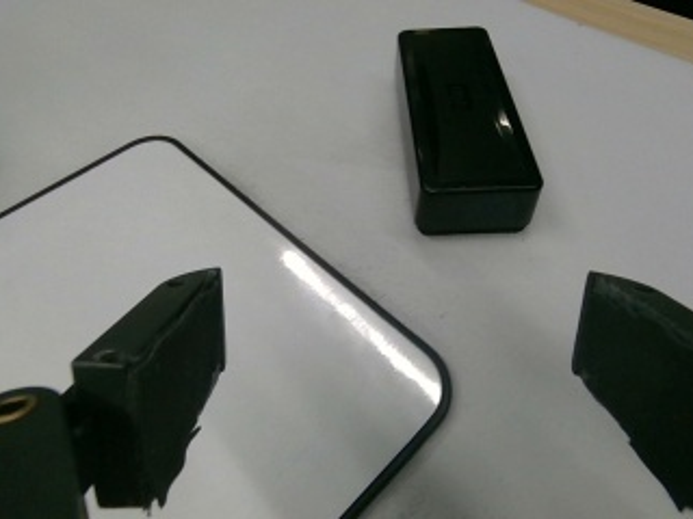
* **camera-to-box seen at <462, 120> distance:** 21 cm
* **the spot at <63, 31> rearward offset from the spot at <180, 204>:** 12 cm
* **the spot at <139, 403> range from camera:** 6 cm
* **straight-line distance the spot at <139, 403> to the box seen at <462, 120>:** 18 cm
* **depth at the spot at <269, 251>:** 20 cm
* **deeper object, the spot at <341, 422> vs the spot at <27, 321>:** The spot at <27, 321>
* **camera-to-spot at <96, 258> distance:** 20 cm
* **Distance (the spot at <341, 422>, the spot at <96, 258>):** 13 cm
